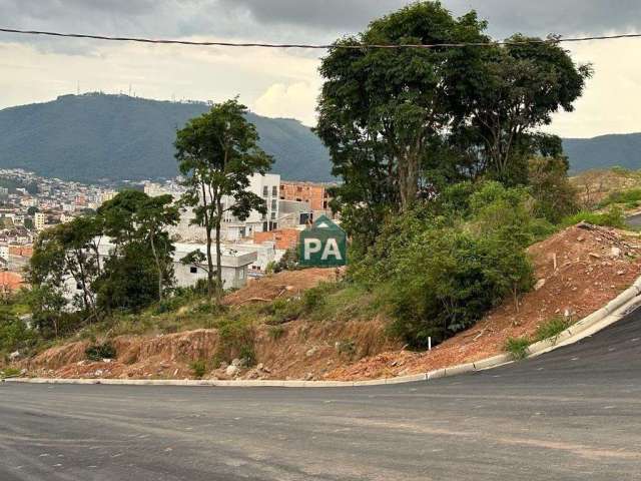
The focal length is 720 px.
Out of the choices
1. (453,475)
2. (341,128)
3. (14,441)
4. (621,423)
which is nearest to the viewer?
(453,475)

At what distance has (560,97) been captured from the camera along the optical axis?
3584 cm

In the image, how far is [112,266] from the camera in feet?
160

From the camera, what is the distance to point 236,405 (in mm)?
13156

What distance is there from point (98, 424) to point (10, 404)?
6.37 metres

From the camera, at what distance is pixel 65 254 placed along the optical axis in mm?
48031

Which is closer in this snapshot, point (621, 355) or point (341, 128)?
point (621, 355)

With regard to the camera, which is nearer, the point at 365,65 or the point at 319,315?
the point at 319,315

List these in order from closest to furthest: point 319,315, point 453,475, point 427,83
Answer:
point 453,475, point 319,315, point 427,83

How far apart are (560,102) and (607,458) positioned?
3208cm

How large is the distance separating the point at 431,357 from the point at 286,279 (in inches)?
925

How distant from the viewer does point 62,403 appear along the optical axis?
1648 cm

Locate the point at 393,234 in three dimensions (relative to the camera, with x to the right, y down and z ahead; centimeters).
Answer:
(260, -20, 2569)

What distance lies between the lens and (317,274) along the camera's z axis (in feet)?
130

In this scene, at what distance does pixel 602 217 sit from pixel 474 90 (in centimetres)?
1433

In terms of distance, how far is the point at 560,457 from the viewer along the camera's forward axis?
6.88 metres

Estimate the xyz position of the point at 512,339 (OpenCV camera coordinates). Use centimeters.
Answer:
(360, 185, 1348)

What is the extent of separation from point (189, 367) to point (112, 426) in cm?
1201

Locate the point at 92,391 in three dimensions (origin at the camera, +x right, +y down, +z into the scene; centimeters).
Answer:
(-638, 422, 2009)

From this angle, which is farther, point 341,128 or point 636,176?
point 636,176

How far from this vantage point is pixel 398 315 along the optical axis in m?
17.3

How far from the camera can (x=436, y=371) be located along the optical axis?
1359 centimetres

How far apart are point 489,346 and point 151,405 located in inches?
268
